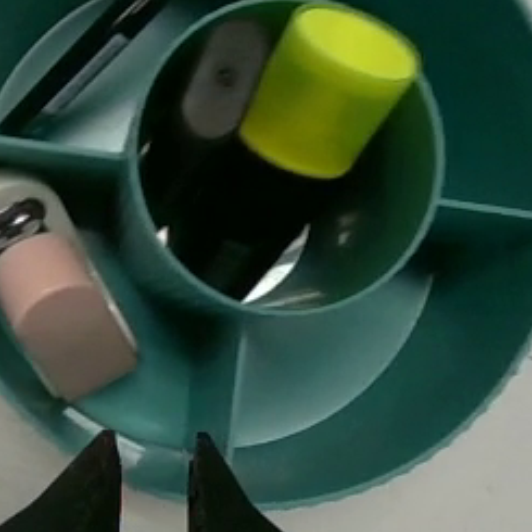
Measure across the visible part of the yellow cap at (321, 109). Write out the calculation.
True size ≈ 3.4 cm
Edges: (292, 170), (368, 16)
Apparent size = √((368 - 292)² + (170 - 16)²) = 172 px
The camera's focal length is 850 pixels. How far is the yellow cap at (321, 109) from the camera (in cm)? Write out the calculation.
Depth = focal length × true size / apparent size = 850 × 3.4 / 172 = 16.8 cm
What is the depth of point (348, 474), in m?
0.207
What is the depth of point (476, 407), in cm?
19.9
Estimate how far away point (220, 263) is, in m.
0.205
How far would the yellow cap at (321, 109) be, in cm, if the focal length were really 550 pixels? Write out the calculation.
Depth = focal length × true size / apparent size = 550 × 3.4 / 172 = 10.9 cm
